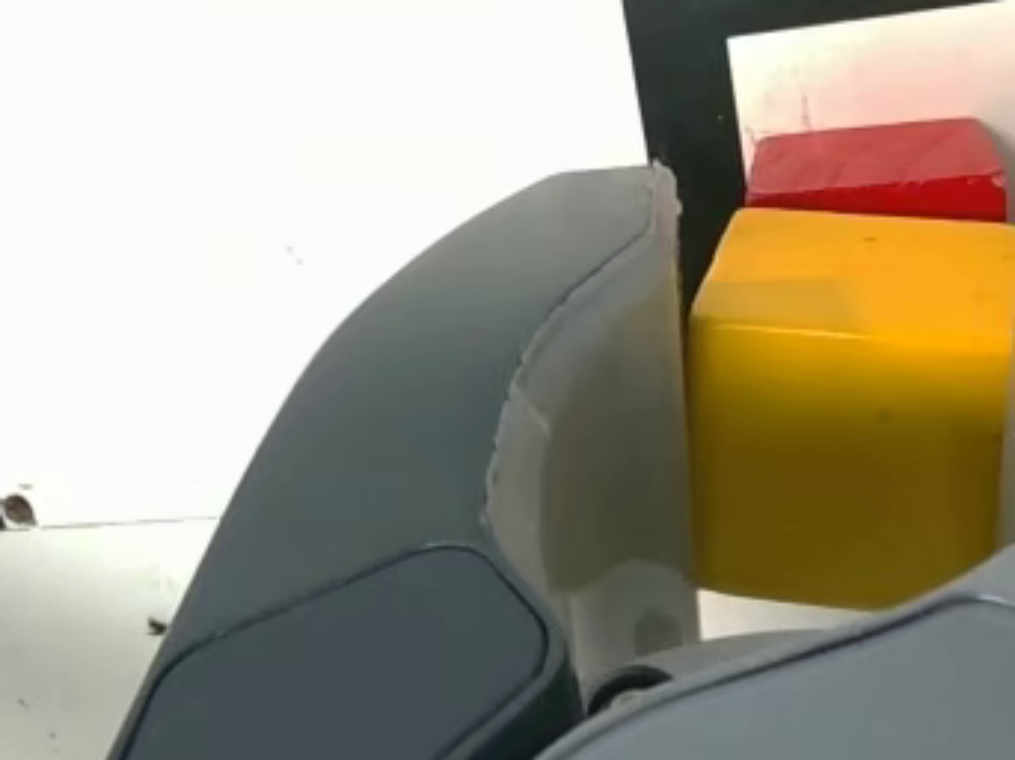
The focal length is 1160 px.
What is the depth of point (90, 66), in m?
0.230
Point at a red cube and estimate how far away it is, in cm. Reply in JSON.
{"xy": [897, 170], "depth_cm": 18.6}
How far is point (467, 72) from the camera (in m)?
0.221
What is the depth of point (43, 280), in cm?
24.9
